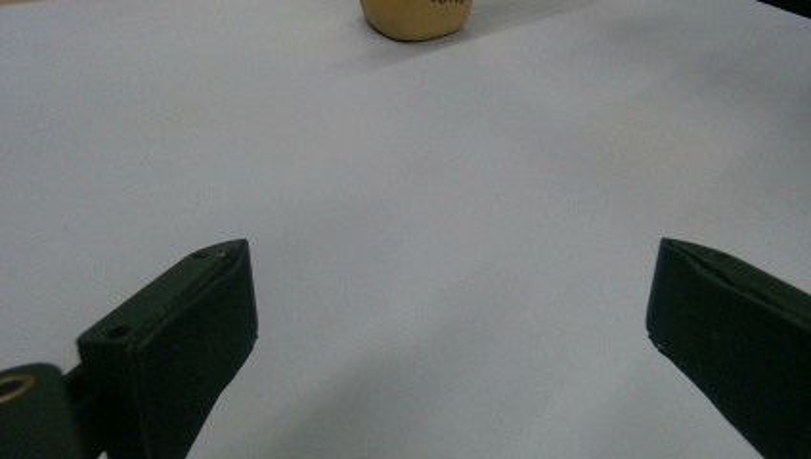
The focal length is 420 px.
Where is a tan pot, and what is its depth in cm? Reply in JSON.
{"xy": [410, 20], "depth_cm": 29.0}
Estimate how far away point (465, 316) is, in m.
0.158
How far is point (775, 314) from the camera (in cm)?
6.2
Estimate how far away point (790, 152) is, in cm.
25.8
